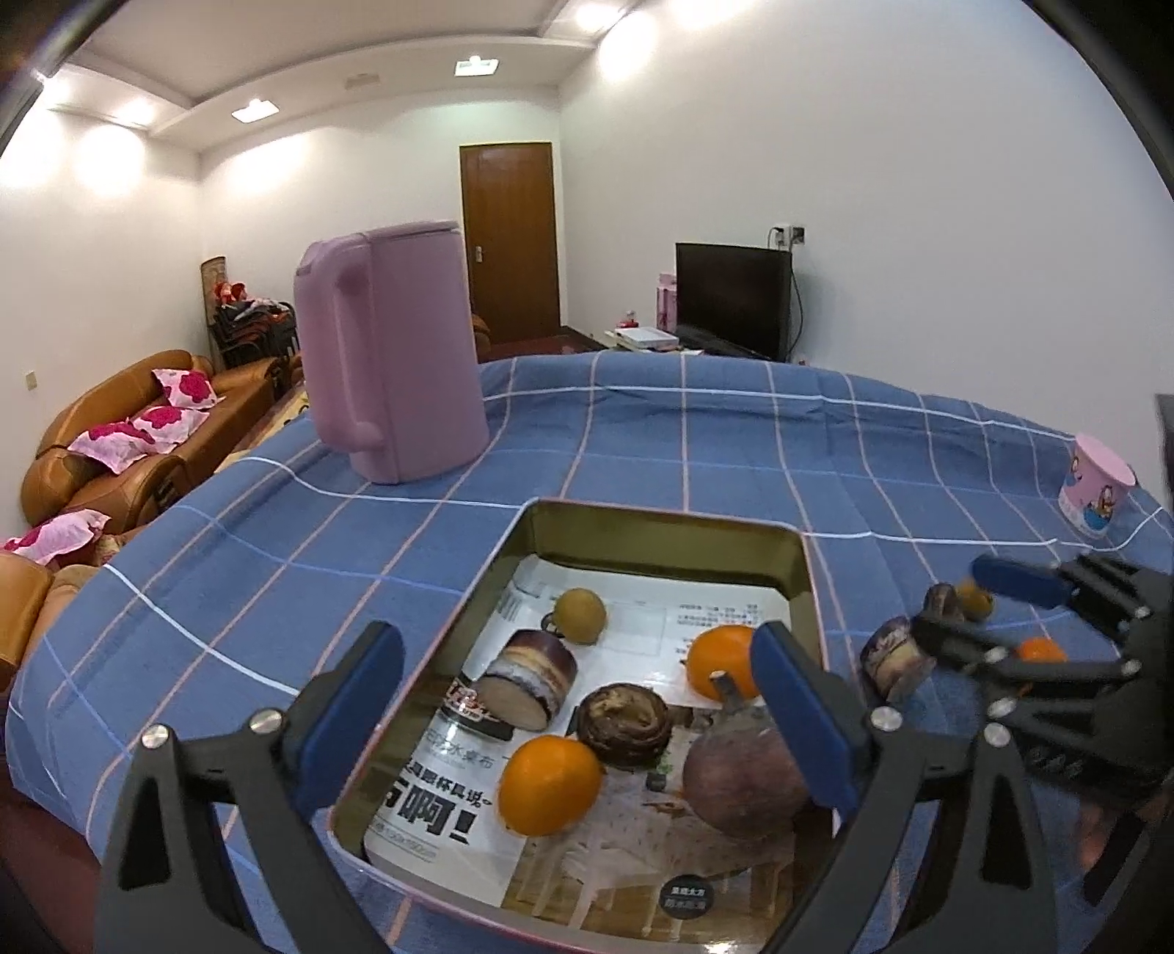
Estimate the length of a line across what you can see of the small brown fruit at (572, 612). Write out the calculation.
Physical size ≈ 2.7 cm
Edges: (554, 606), (605, 625)
Size in pixels = √((605 − 554)² + (625 − 606)²) = 54 px
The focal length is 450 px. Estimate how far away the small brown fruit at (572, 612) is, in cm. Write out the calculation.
Depth = focal length × physical size / size in pixels = 450 × 2.7 / 54 = 22.5 cm
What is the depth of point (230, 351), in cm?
281.9
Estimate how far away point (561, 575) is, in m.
0.26
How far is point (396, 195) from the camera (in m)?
3.14
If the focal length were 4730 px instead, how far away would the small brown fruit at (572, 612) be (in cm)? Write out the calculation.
Depth = focal length × physical size / size in pixels = 4730 × 2.7 / 54 = 236.5 cm
